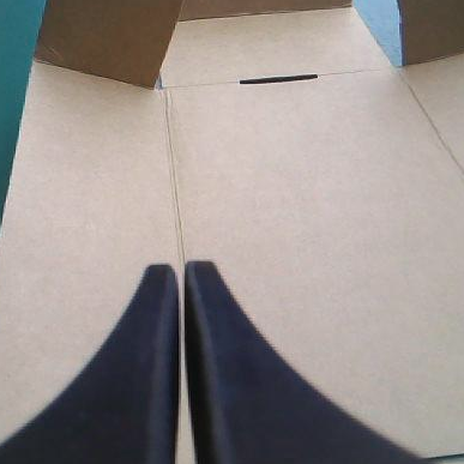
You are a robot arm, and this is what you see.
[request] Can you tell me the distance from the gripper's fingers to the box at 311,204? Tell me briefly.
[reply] About 22.3 centimeters from the box at 311,204.
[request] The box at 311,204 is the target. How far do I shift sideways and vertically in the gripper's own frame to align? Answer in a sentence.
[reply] It's 7.7 centimeters to the right and 7.3 centimeters down.
